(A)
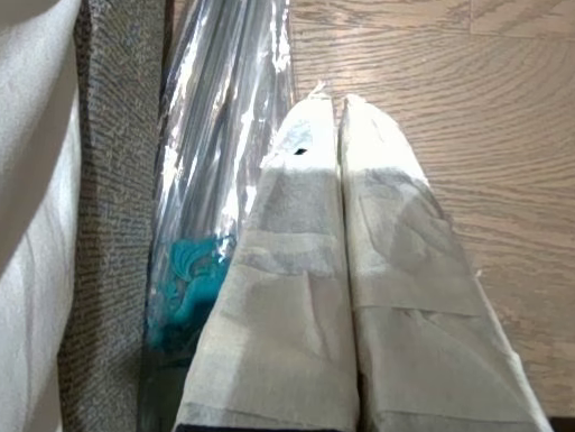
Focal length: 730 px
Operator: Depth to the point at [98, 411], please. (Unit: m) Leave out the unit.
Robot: 0.386
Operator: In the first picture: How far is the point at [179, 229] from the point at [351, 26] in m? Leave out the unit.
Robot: 0.241
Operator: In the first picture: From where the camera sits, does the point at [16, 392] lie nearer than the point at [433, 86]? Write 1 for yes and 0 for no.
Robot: 1
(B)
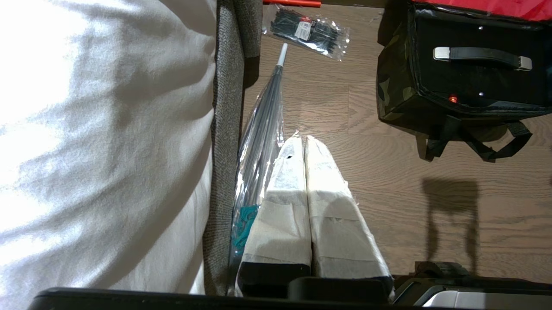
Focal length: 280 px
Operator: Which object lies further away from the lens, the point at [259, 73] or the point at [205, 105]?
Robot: point at [259, 73]
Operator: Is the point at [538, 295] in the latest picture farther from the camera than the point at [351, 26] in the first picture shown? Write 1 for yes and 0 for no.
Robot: 0
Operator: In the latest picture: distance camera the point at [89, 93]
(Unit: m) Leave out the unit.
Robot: 0.144
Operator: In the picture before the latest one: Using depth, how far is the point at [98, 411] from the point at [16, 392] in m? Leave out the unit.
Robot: 0.155
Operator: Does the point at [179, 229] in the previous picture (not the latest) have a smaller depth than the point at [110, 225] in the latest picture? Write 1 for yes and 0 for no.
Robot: 0
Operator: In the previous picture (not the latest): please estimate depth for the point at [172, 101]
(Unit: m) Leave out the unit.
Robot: 0.600
